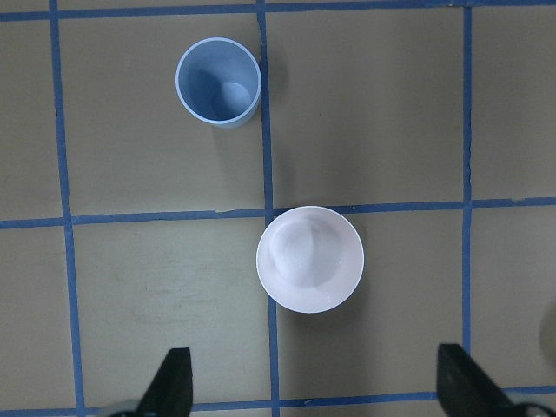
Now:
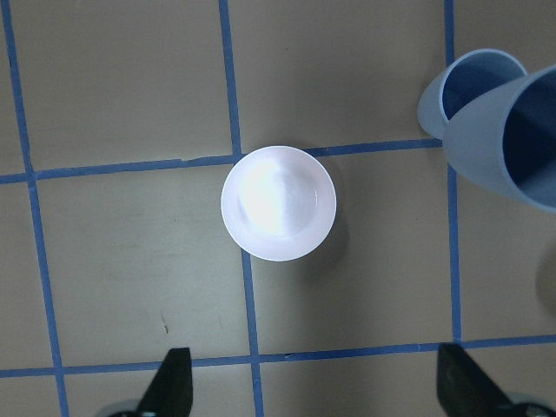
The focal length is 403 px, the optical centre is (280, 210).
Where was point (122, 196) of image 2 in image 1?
[156, 243]
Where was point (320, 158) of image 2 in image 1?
[348, 216]
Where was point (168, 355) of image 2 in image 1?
on the gripper
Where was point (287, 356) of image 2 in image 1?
[306, 401]
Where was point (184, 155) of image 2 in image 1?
[219, 207]
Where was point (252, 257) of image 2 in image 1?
[278, 306]
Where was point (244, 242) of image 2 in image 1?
[273, 291]
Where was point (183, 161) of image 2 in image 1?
[217, 212]
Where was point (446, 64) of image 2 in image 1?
[464, 135]
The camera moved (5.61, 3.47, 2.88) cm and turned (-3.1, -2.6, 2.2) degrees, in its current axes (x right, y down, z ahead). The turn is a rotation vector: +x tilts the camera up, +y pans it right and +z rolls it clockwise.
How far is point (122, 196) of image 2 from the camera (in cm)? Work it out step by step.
Match in image 1: (156, 243)
Lens distortion: small
Corrected for the turn = (156, 243) rotated by (3.1, 2.6, -2.2) degrees = (177, 225)
Parallax in x = 177 - 122 = 55 px
Pixels from centre = 177 - 280 = -103 px
Depth = (focal length * move right - pixels from centre * move ahead) / parallax = (403 * 5.61 - (-103) * 2.88) / 55 = (2260.83 - (-296.64)) / 55 = 2557.47 / 55 = 46.5 cm
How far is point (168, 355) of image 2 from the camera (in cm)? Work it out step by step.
Match in image 1: it moves with the camera, so can't triangulate
Depth by eye ≈ 13.9 cm
